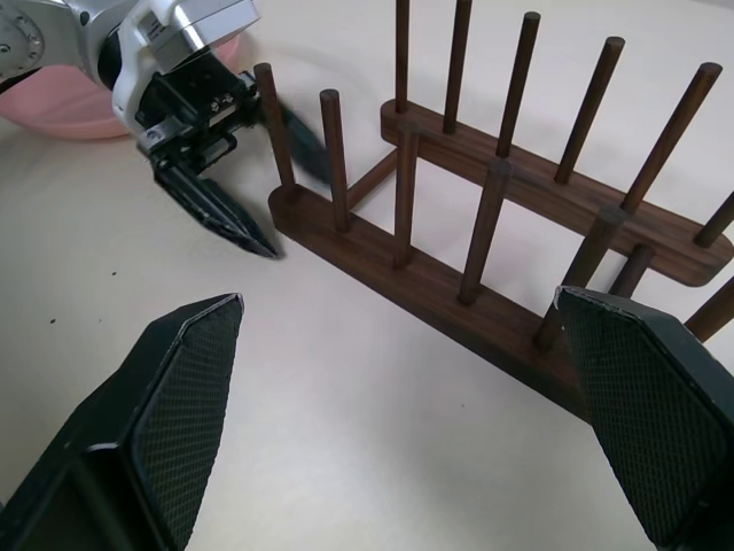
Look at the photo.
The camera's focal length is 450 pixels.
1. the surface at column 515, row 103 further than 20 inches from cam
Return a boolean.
false
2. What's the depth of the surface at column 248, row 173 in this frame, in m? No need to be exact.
0.29 metres
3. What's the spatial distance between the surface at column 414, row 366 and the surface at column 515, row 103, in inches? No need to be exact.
6 inches
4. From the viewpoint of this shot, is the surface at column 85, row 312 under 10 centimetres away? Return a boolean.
false
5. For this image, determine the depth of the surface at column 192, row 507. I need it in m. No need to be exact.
0.07 metres
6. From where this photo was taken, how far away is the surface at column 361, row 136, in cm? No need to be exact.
32 centimetres
